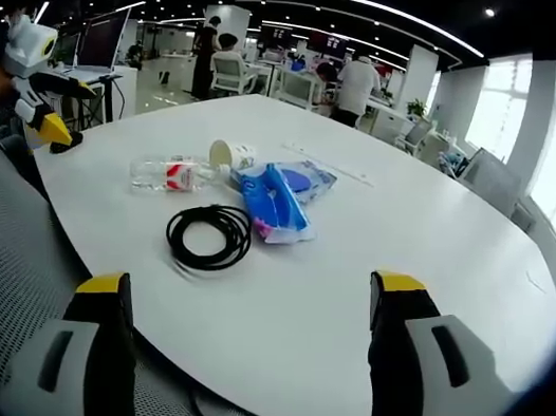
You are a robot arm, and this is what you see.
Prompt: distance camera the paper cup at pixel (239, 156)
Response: Approximately 426 mm

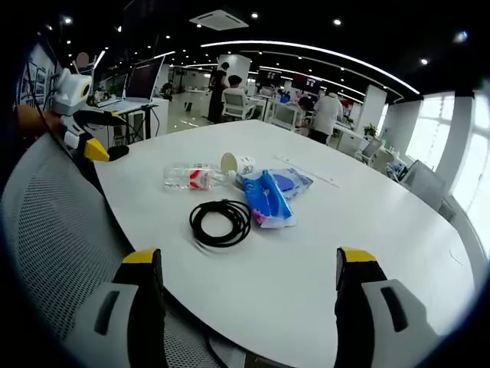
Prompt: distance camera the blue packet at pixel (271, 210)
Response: Approximately 323 mm

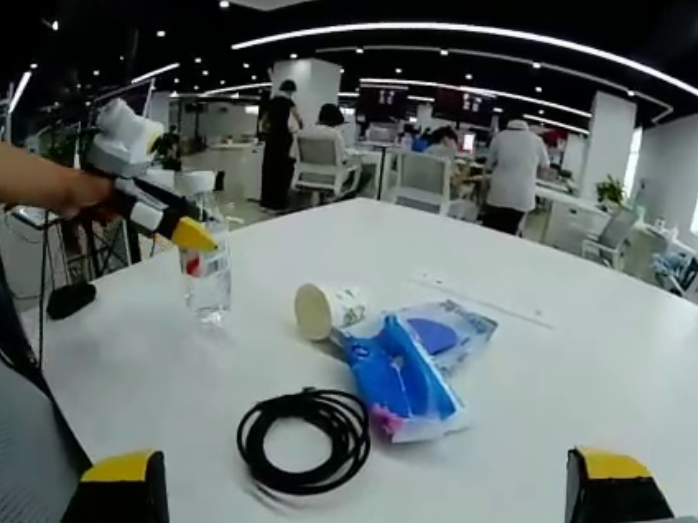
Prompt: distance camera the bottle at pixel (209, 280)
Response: Approximately 366 mm

